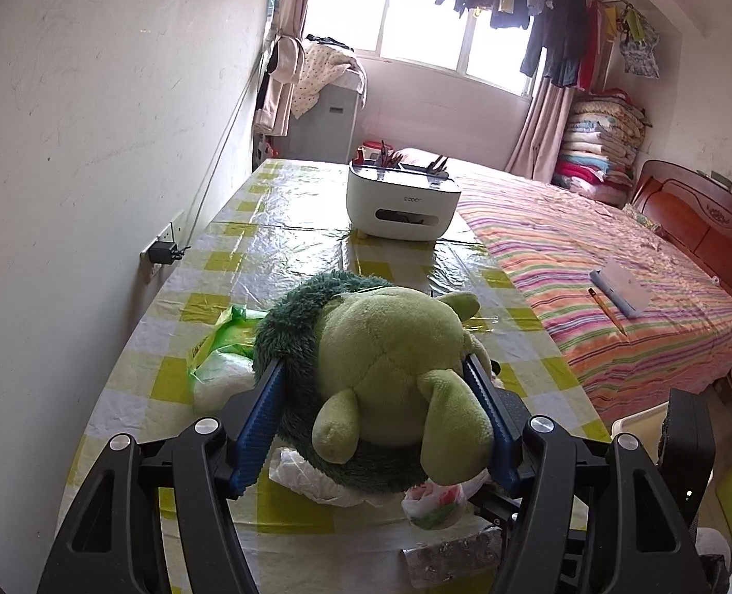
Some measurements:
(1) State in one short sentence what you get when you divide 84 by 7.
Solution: Dividing 84 by 7 gives 12.
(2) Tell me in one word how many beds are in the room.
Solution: One
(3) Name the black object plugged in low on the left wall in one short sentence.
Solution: It is a power plug or adapter in a wall socket.
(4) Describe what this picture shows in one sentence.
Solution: A two-jawed gripper holds a green plush toy above a table with a yellow and white checked cover, in a room with a striped bed and a bright window.
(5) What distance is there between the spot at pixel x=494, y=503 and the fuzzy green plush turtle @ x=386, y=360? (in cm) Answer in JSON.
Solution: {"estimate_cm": 14.1}
